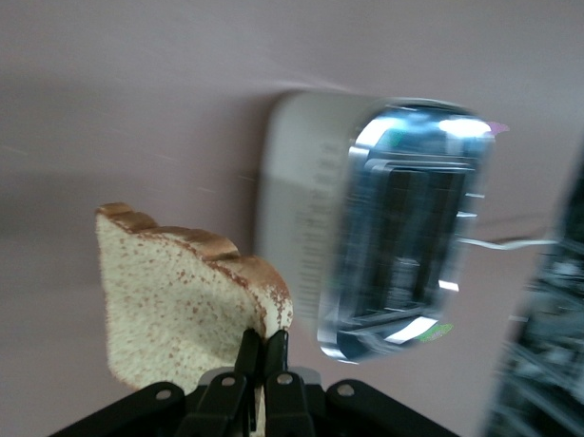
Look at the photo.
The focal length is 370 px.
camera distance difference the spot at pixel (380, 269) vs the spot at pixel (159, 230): 15.0 cm
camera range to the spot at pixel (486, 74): 53.5 cm
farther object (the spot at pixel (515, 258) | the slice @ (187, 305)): the spot at pixel (515, 258)
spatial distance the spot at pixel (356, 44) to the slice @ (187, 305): 37.9 cm
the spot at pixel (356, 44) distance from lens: 43.0 cm
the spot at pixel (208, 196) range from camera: 41.7 cm
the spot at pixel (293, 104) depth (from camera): 39.2 cm
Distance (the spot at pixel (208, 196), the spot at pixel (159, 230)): 24.4 cm
